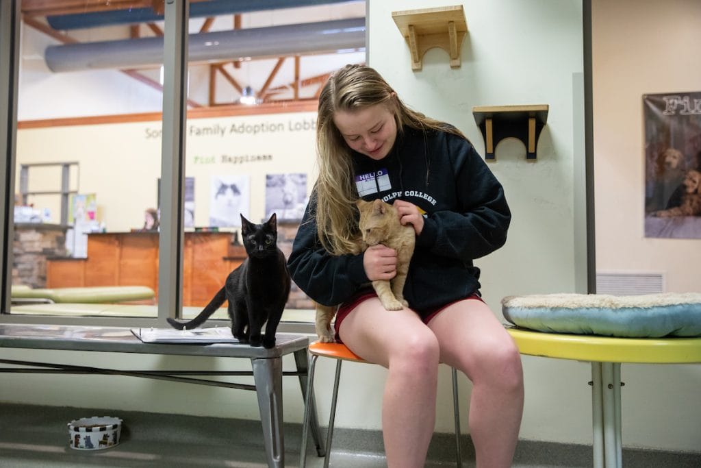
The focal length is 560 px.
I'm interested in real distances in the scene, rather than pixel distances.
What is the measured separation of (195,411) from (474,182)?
1.51 m

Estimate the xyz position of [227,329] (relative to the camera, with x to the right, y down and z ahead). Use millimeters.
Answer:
(-437, 341, 1985)

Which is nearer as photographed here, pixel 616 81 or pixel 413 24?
pixel 413 24

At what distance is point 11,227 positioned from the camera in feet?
8.60

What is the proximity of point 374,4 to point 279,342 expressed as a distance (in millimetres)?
1292

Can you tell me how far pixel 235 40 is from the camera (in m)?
4.29

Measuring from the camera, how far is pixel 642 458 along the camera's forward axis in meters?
1.84

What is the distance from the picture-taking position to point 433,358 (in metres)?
1.10

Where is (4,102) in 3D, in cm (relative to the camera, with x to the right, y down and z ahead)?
(-161, -61, 259)

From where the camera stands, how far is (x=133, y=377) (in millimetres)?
2293

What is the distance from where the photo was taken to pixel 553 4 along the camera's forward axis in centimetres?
197

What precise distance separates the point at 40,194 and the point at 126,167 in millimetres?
877

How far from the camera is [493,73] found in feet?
6.54

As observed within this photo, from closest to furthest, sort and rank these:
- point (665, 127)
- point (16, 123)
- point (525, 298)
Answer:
point (525, 298) < point (16, 123) < point (665, 127)

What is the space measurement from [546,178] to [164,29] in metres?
1.68

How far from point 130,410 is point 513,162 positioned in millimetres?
1804

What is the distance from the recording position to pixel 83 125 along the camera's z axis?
588 centimetres

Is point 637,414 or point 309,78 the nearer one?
point 637,414

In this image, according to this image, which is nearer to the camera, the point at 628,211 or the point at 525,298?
the point at 525,298

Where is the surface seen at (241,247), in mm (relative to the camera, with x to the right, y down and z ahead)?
(-873, 110, 4496)

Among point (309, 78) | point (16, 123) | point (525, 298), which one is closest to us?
point (525, 298)

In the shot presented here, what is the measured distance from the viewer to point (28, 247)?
13.4ft

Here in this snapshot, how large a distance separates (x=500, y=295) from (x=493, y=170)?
1.45ft
